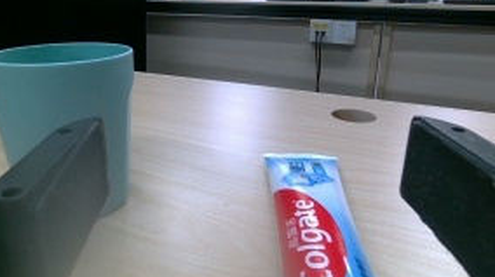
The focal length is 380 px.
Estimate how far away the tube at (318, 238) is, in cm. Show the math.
Real size ~ 3.7 cm
Opposite edges: (278, 245), (358, 233)
Apparent size = sqrt((358 - 278)**2 + (245 - 233)**2) = 81 px
Distance = focal length * real size / apparent size = 380 * 3.7 / 81 = 17.4 cm
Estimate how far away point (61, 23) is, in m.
1.36
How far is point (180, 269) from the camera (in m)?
0.20
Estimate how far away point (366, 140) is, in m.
0.36
